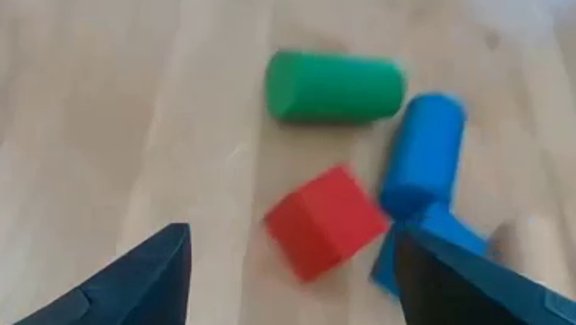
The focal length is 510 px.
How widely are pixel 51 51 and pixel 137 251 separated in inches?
5.40

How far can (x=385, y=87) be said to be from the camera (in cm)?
24.0

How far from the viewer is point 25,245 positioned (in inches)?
6.13

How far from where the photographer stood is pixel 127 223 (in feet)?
0.58

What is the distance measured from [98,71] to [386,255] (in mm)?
141

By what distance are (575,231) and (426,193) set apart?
0.14 m

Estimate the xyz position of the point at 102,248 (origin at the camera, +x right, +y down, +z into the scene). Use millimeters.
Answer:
(-63, 29, 167)

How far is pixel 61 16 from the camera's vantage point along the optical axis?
203 mm

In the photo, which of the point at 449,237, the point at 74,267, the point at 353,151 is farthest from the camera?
the point at 353,151

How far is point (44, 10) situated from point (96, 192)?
0.08 metres

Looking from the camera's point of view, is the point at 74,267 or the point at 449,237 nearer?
the point at 74,267

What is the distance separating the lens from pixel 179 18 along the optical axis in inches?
9.21

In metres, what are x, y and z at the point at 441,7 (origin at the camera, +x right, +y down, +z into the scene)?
(0.103, -0.105, 0.353)

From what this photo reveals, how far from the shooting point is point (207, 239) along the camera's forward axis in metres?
0.19

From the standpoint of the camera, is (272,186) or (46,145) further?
(272,186)

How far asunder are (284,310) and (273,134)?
7.8 cm

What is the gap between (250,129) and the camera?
8.78 inches

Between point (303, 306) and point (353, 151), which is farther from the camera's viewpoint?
point (353, 151)

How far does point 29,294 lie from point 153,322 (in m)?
0.09

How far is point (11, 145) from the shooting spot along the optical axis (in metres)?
0.17

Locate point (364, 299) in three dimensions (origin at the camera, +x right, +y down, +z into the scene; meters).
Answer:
(0.031, 0.056, 0.210)

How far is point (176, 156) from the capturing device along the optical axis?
198 millimetres

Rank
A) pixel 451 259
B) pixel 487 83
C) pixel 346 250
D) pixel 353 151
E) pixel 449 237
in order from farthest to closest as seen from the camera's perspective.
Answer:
pixel 487 83
pixel 353 151
pixel 449 237
pixel 346 250
pixel 451 259
